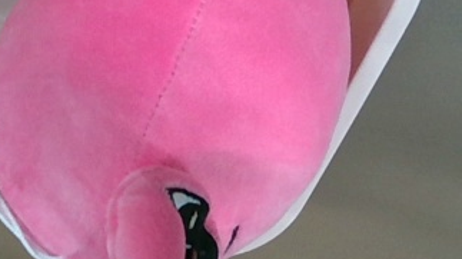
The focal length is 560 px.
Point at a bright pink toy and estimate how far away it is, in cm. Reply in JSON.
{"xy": [163, 85], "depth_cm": 17.2}
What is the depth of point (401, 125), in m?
0.444
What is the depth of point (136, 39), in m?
0.178
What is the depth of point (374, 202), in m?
0.477
